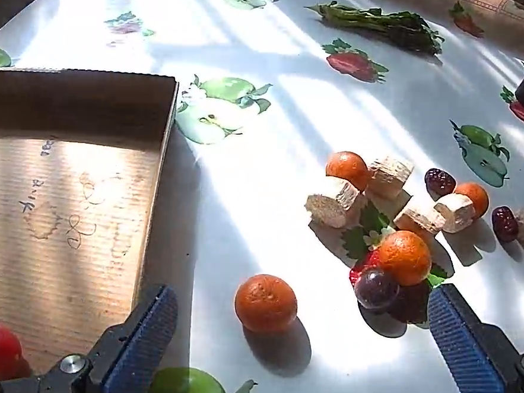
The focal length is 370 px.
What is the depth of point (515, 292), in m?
0.246
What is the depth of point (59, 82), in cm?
23.4
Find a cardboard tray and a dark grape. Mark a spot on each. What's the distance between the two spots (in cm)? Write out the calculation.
Cardboard tray: pixel (16, 215), depth ≈ 18.6 cm
Dark grape: pixel (376, 287), depth ≈ 20.6 cm
Gap across the image ≈ 23.6 cm
Depth gap = 20.6 - 18.6 = 2.0 cm
Distance = √(gap across the image² + depth gap²) = √(23.6² + 2.0²) = 23.7 cm
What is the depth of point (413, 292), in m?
0.229
